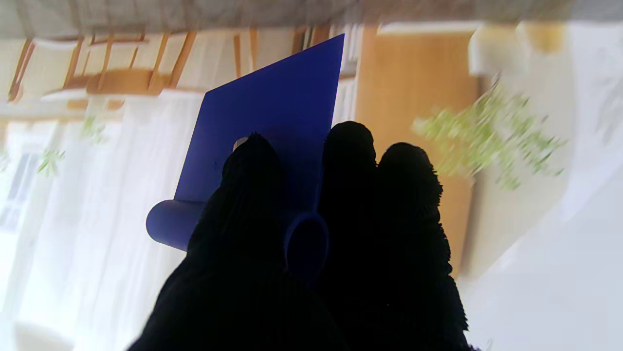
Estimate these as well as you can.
### please estimate depth for the spot at pixel [564, 130]
(Unit: inches) Reply in plain English.
The spot at pixel [564, 130] lies at roughly 12.7 in from the camera.

### please estimate depth for the spot at pixel [488, 266]
(Unit: inches) Reply in plain English.
The spot at pixel [488, 266] lies at roughly 12.9 in from the camera.

### please estimate depth for the spot at pixel [563, 25]
(Unit: inches) Reply in plain English.
The spot at pixel [563, 25] lies at roughly 13.8 in from the camera.

### please estimate depth for the spot at pixel [596, 171]
(Unit: inches) Reply in plain English.
The spot at pixel [596, 171] lies at roughly 12.1 in from the camera.

### please estimate depth for the spot at pixel [74, 66]
(Unit: inches) Reply in plain English.
The spot at pixel [74, 66] lies at roughly 20.8 in from the camera.

### please estimate depth for the spot at pixel [32, 246]
(Unit: inches) Reply in plain English.
The spot at pixel [32, 246] lies at roughly 18.3 in from the camera.

